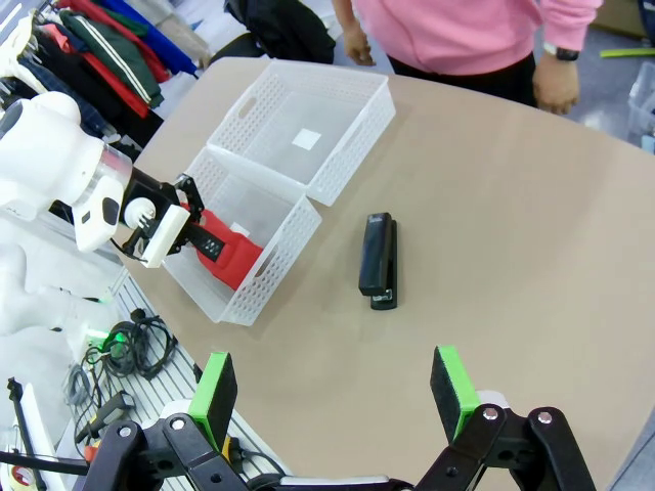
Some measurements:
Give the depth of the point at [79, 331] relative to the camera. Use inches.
31.5 in
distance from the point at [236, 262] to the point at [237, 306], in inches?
2.3 in
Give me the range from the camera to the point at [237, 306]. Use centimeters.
48.4 cm
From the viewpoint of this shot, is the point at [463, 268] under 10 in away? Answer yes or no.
No
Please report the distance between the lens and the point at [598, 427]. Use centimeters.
28.1 cm
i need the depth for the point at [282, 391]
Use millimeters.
468 mm
